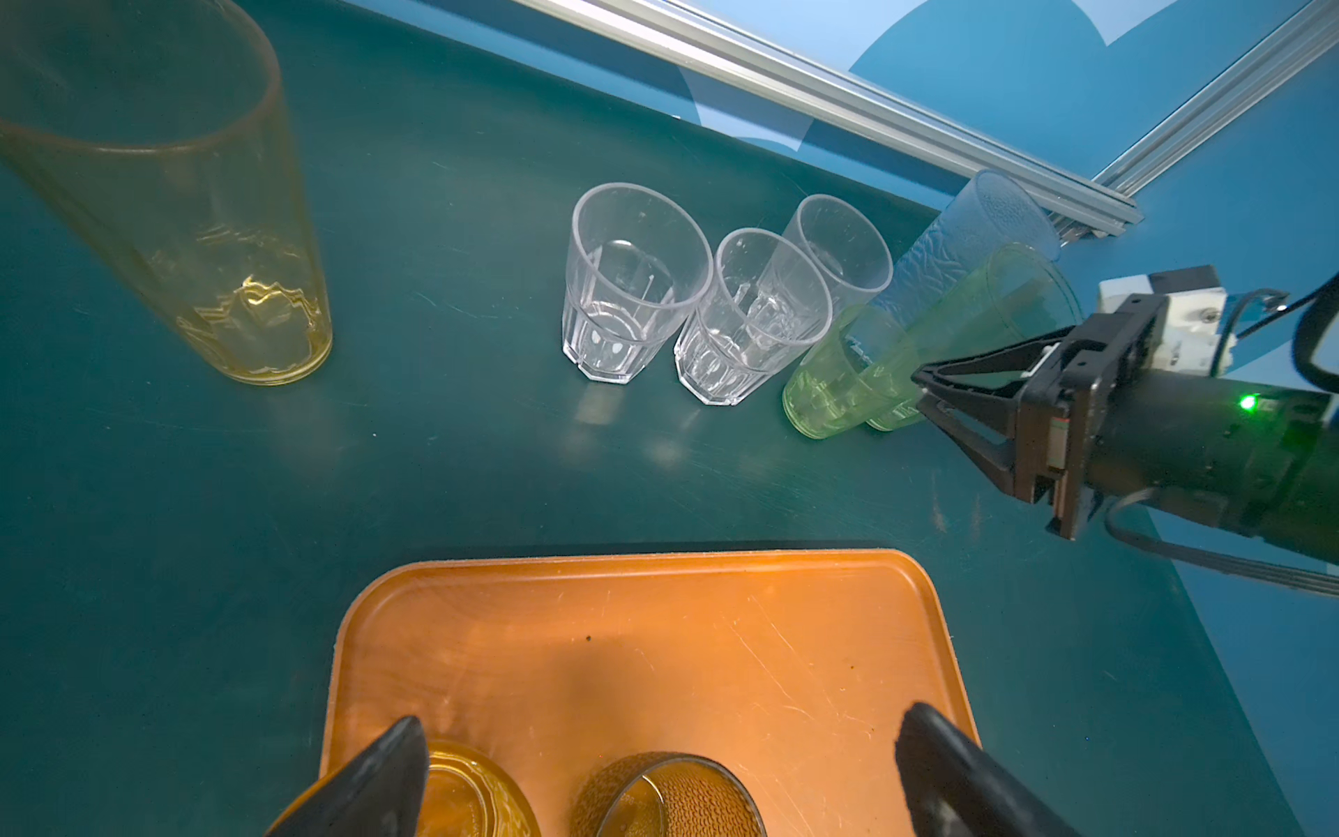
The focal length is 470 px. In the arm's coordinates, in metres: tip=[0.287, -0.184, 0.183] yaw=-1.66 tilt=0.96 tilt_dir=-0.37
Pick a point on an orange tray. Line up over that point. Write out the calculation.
Orange tray: pixel (760, 660)
Where the gripper would land: (534, 714)
Gap right in the picture ≈ 0.133 m
Gap up in the picture ≈ 0.025 m
Picture right, in the arm's axes = (cos(yaw), sin(yaw)) = (cos(-1.66), sin(-1.66)) = (-0.089, -0.996)
Picture up, in the arm's axes = (-sin(yaw), cos(yaw)) = (0.996, -0.089)
Move = gap right × picture right + gap up × picture up = 0.133 × (-0.089, -0.996) + 0.025 × (0.996, -0.089) = (0.013, -0.135) m
New position = tip + move = (0.287, -0.184) + (0.013, -0.135) = (0.300, -0.319) m
Length of the move = √(0.013² + (-0.135)²) = 0.136 m
Lined up already (within 0.02 m)? 0.136 ≥ 0.02, so no
